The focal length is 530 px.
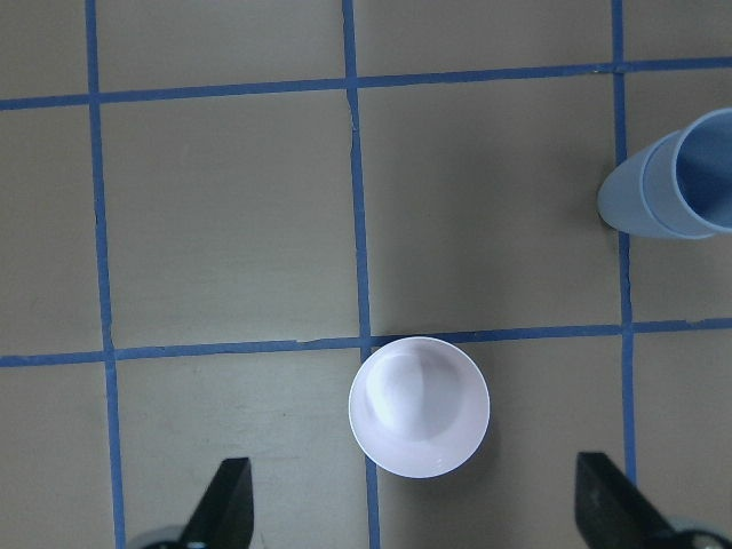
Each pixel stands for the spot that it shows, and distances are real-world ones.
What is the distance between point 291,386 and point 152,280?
16.3 cm

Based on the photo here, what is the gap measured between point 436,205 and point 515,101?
0.390 ft

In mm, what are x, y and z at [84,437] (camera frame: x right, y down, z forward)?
(-270, 153, 502)

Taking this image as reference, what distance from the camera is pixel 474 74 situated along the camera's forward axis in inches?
19.10

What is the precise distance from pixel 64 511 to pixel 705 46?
2.426ft

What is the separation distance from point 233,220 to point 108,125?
14.7 cm

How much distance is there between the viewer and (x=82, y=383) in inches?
19.73

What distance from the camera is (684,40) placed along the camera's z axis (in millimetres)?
482

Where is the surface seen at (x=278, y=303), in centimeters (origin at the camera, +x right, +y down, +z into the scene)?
(-8.5, 2.5, 49.6)

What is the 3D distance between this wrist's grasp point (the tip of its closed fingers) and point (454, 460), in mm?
314

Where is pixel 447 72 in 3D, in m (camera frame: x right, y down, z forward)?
(0.072, -0.187, 0.486)

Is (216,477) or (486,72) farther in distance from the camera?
(486,72)

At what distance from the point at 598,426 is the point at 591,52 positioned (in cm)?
34.4

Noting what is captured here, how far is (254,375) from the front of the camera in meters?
0.498

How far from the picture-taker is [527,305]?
0.490 m

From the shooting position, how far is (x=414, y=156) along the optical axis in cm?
48.9

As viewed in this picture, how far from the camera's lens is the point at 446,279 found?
0.491m

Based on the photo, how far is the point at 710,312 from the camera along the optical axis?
487 millimetres

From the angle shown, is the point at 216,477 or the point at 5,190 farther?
the point at 5,190

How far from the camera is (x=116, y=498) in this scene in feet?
1.650

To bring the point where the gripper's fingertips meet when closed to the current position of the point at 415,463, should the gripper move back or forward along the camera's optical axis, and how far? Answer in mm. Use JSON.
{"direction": "forward", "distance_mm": 302}

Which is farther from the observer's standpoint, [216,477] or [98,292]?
[98,292]

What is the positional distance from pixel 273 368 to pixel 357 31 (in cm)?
32.2

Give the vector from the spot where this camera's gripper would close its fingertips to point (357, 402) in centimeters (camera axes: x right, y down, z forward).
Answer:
(-2.3, 5.4, 31.1)

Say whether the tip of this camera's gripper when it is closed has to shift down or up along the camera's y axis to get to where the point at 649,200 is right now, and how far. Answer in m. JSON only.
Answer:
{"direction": "up", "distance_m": 0.111}
